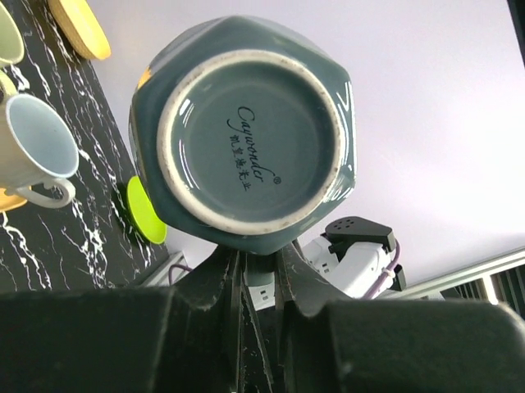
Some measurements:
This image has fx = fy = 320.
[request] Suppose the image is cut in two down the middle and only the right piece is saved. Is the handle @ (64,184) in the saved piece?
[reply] No
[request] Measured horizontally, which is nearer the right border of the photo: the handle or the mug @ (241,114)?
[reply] The mug
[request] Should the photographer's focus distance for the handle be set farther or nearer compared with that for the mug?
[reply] Farther
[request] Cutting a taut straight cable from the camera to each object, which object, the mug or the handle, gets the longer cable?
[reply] The handle
